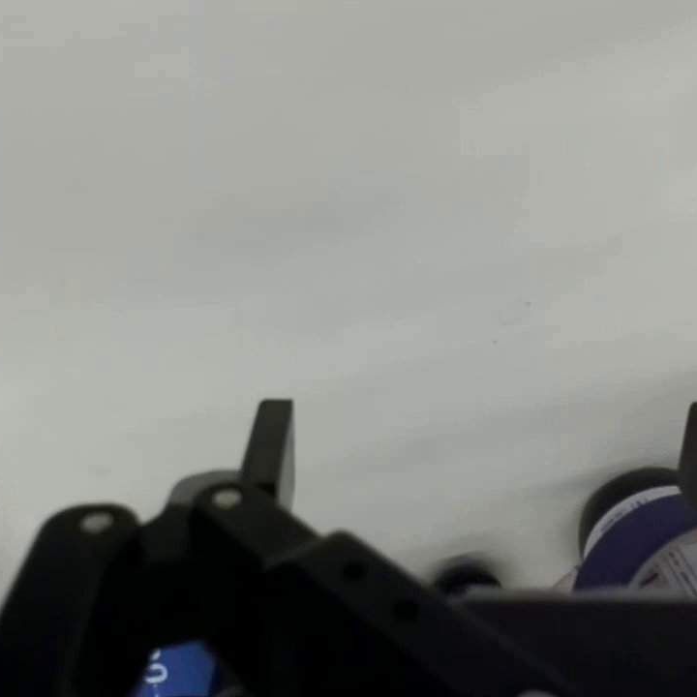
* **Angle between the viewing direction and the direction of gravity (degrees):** 24
